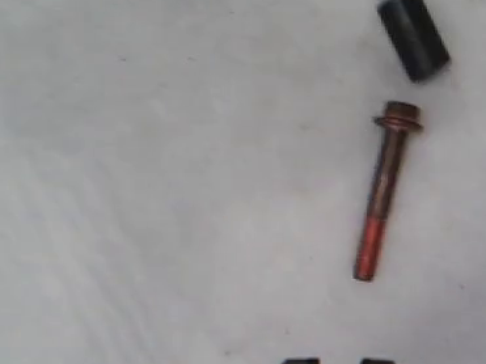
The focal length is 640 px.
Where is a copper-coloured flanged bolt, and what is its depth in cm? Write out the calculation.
Pixel: (387, 190)
Opposite edges: (379, 257), (401, 102)
Span in the image = √((401 - 379)² + (257 - 102)²) = 157 px
Actual span ≈ 6.6 cm
Distance = focal length · actual span / span in the image = 640 · 6.6 / 157 = 26.9 cm
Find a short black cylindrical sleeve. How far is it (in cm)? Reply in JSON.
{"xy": [414, 34], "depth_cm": 26.4}
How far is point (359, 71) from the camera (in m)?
0.285
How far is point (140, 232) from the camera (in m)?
0.269
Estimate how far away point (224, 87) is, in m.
0.277
